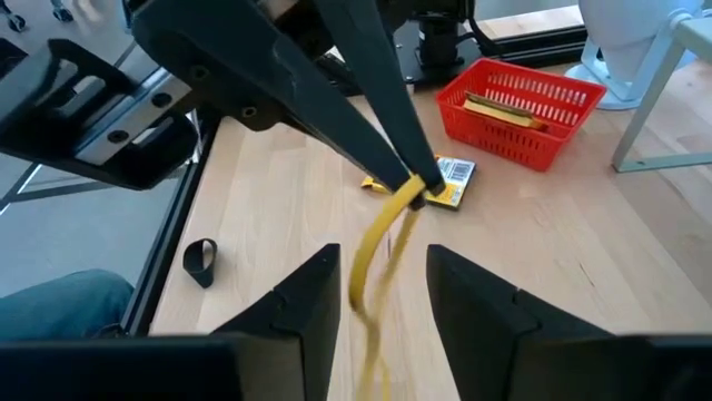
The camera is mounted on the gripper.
- camera range to the spot at pixel column 666, row 270: 30.0 centimetres
- the spot at pixel column 470, row 361 depth (from camera): 7.7 centimetres
- the spot at pixel column 546, row 87 to the spot at pixel column 218, row 140 dist: 44.2 centimetres
- the spot at pixel column 650, row 58 to the spot at pixel column 470, row 361 dist: 47.2 centimetres
- 3D distance between the spot at pixel column 225, row 263 and the spot at pixel column 666, row 270: 40.3 centimetres
- the spot at pixel column 218, row 140 distance from viewpoint: 52.6 centimetres
- depth at the spot at pixel column 546, row 87: 42.7 centimetres
